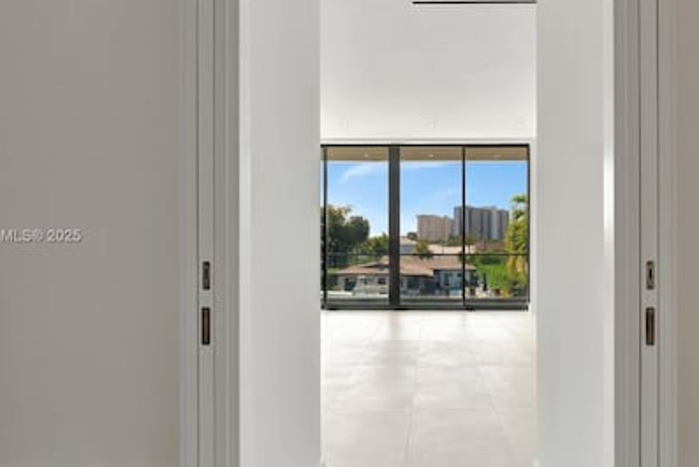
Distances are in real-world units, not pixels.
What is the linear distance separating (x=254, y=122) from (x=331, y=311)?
798cm

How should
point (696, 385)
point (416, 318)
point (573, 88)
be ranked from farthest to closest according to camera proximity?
point (416, 318), point (696, 385), point (573, 88)

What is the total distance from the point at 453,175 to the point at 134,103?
7.42 meters

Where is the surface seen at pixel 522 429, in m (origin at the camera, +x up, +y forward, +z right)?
(-1.04, 3.10, 0.92)

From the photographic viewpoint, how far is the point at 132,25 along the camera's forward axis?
2.54 metres

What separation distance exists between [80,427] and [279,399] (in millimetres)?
1178

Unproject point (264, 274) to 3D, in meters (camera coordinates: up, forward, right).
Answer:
(-0.11, 1.67, -0.22)

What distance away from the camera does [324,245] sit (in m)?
9.87

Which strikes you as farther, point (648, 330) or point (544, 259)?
point (544, 259)

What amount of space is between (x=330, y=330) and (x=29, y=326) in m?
4.84

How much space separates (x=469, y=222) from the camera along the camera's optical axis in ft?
31.4

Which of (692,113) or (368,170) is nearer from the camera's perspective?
(692,113)

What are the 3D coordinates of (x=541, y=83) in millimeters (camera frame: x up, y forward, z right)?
(597, 2324, 768)

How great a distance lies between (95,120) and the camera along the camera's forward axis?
255 centimetres

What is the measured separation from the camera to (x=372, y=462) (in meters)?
2.71

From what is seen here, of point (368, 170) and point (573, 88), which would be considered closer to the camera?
point (573, 88)

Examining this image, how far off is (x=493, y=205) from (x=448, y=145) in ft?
4.01

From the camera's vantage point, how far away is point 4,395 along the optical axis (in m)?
2.57

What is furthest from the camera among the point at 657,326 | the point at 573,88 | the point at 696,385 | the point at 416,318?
the point at 416,318

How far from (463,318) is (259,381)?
7.06 m

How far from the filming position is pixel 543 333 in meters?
2.30

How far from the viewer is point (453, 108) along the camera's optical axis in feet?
23.2

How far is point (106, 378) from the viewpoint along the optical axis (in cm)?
253
